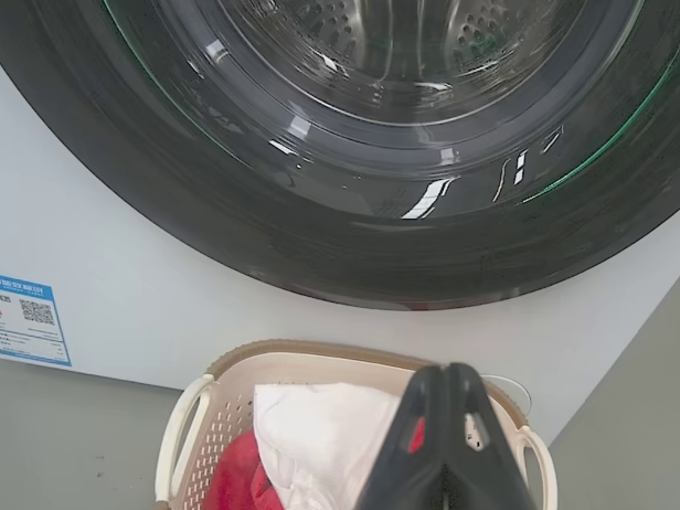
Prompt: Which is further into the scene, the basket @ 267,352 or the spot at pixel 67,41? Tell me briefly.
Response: Probably the basket @ 267,352.

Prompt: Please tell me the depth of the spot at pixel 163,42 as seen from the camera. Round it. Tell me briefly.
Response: Approximately 0.36 m.

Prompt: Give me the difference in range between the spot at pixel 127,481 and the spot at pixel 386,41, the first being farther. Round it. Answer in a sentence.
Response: The spot at pixel 127,481 sits 0.12 m further back.

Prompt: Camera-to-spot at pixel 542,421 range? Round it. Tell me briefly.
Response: Looks like 0.55 m.

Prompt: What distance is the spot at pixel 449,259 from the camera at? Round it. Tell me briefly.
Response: 0.39 m, roughly.

